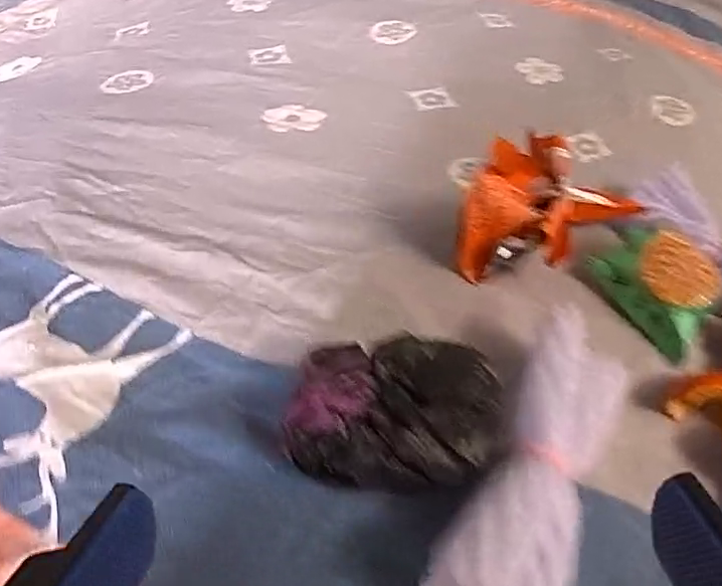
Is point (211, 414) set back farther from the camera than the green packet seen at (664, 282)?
no
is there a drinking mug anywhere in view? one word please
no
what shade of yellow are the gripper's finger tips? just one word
blue
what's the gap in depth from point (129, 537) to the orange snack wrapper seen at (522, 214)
8.7 in
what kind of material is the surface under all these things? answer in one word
fabric
